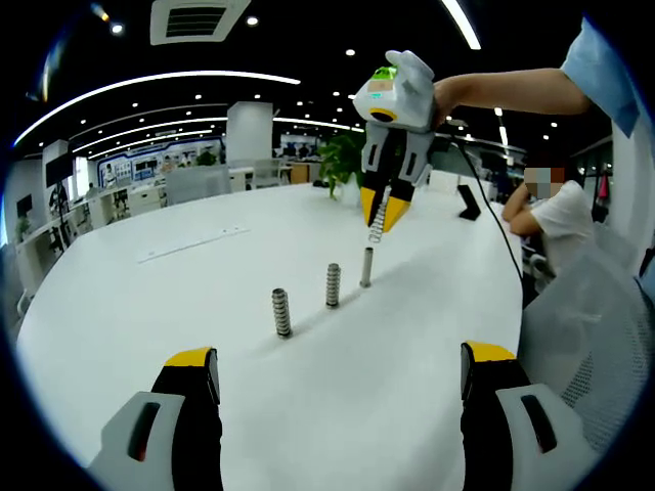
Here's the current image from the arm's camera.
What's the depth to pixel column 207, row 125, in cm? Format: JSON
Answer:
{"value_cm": 495.0}
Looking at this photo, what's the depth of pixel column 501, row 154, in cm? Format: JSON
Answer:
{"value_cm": 401.4}
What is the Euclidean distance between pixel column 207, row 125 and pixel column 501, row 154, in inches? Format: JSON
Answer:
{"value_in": 329.1}
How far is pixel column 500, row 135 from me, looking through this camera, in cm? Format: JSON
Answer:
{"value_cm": 394.6}
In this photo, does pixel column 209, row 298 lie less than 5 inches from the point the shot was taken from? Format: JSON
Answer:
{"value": false}
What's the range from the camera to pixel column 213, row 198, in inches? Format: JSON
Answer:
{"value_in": 34.9}
